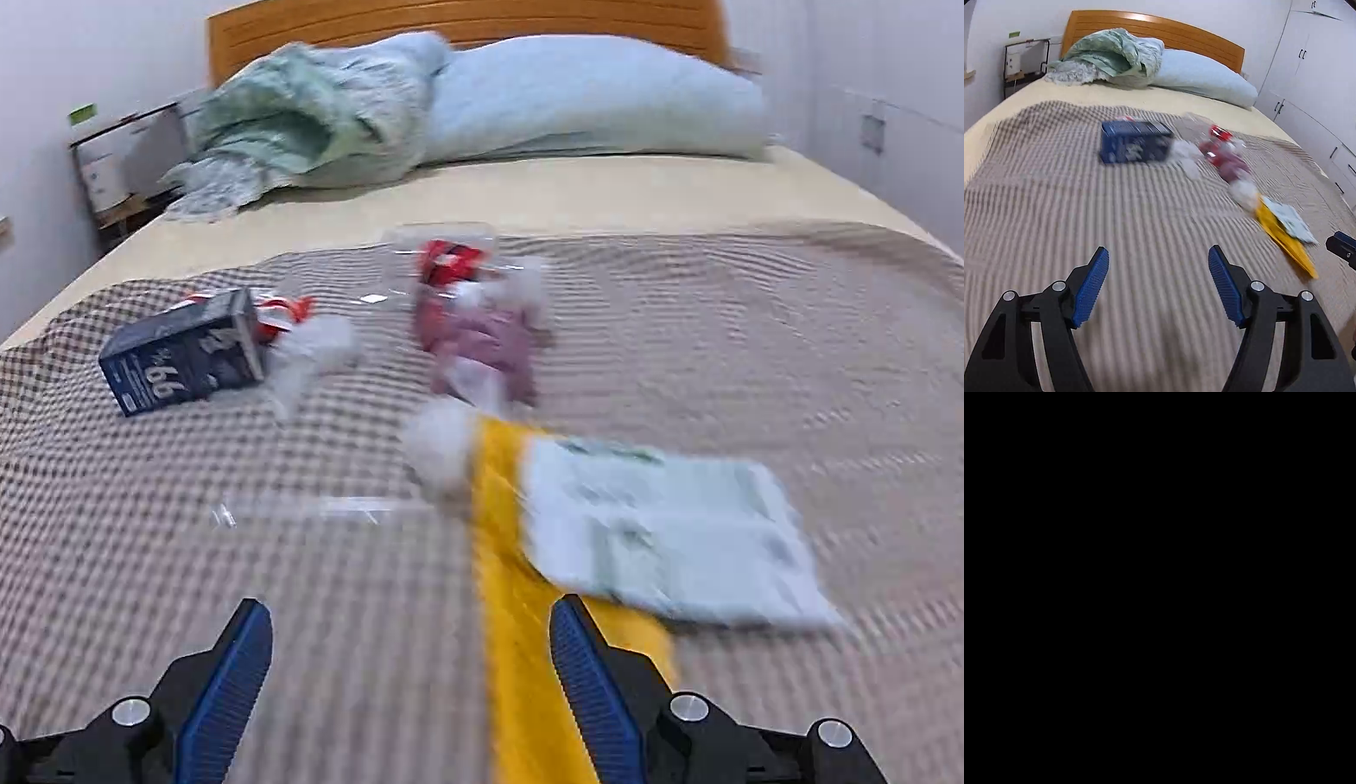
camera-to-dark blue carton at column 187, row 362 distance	371 mm
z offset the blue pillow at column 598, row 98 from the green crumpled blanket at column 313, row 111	184 mm
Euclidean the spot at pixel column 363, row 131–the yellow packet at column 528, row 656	932 mm
